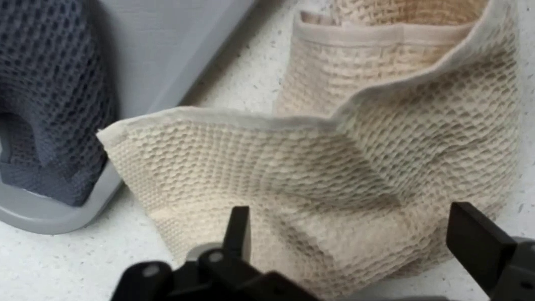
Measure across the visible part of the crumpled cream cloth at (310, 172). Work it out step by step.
Physical size ≈ 20.9 cm
Endpoints: (174, 256), (518, 45)
Apparent size = √((518 - 174)² + (256 - 45)²) = 404 px
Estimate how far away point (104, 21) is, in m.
0.197
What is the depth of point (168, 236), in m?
0.232
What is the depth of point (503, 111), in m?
0.150
